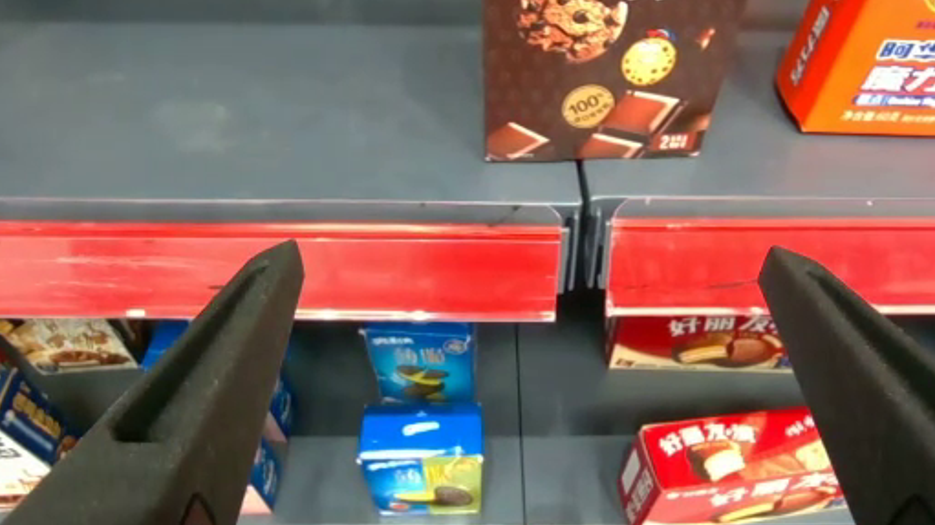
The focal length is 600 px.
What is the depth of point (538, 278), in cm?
23.0
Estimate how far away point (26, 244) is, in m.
0.222
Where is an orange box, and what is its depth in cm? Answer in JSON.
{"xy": [932, 52], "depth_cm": 21.8}
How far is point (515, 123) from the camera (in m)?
0.226
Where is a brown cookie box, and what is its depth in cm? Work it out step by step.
Position in the image: (575, 6)
Opposite edges: (485, 56), (730, 56)
Apparent span = 730 − 485 = 245 px
Real span ≈ 8.4 cm
Distance = focal length × real span ÷ apparent span = 600 × 8.4 ÷ 245 = 20.6 cm
